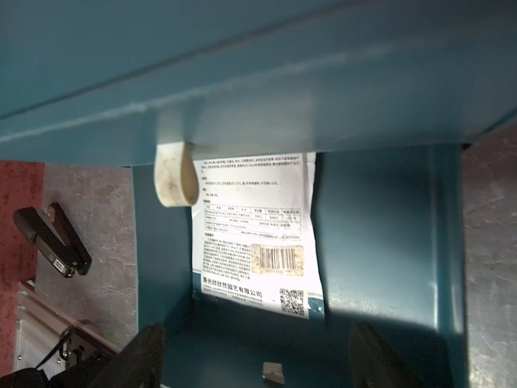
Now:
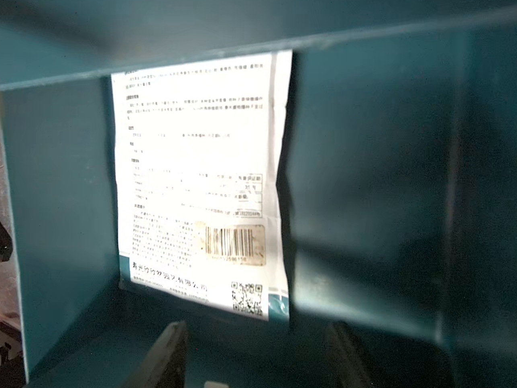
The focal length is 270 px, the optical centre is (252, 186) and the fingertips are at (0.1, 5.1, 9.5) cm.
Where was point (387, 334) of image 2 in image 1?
[401, 329]
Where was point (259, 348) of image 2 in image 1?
[303, 341]
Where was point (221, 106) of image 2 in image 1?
[270, 163]
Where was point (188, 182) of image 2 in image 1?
[246, 216]
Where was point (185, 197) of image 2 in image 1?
[244, 227]
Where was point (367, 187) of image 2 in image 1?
[381, 223]
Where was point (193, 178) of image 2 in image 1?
[250, 213]
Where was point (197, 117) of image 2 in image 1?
[253, 171]
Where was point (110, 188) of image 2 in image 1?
[187, 222]
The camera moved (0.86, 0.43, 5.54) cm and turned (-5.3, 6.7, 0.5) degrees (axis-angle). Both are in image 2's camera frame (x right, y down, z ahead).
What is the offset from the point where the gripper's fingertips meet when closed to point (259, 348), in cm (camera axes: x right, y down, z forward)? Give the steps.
In image 1: (303, 341)
Lens distortion: small, but non-square pixels can throw off triangulation
Depth by eye ≈ 14.2 cm
Right of the camera ≈ 0.4 cm
Down from the camera ≈ 8.0 cm
Offset = (right, down, depth) - fingertips = (0.4, 8.0, 14.2) - (0.1, 5.1, 9.5) = (0.3, 2.9, 4.7) cm
Would closing now pinch that exact spot? no
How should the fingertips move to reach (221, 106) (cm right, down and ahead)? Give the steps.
In image 1: (270, 163)
Lens distortion: small, but non-square pixels can throw off triangulation
Depth by eye ≈ 12.8 cm
Right of the camera ≈ -1.5 cm
Down from the camera ≈ -3.5 cm
Offset = (right, down, depth) - fingertips = (-1.5, -3.5, 12.8) - (0.1, 5.1, 9.5) = (-1.6, -8.6, 3.3) cm
Would closing now pinch that exact spot? no
